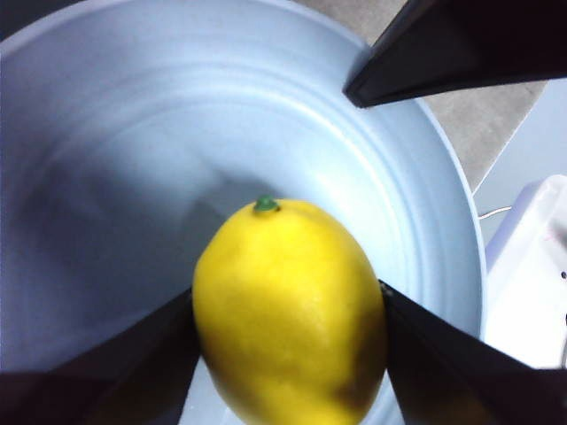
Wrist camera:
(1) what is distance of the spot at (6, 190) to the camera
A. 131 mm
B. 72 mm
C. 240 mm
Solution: A
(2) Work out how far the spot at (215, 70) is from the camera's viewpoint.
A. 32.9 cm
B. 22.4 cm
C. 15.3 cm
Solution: C
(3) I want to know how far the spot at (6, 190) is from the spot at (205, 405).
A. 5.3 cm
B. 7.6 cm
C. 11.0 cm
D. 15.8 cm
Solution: C
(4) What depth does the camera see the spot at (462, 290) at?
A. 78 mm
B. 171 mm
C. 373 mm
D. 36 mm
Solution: B
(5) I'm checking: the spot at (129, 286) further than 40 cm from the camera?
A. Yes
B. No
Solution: B
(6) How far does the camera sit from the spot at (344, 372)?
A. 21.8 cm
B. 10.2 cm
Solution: B
